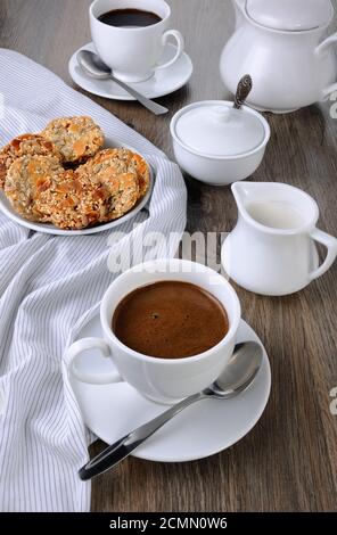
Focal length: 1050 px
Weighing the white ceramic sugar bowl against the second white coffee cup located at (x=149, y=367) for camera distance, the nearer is the second white coffee cup.
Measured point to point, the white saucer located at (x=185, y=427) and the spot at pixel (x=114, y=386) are 0.07 metres apart.
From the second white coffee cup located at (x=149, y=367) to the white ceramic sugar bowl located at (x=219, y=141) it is 0.30 metres.
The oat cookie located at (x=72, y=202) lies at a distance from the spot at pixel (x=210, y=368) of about 0.25 metres.
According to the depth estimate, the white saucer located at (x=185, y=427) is 0.77 metres from the camera.
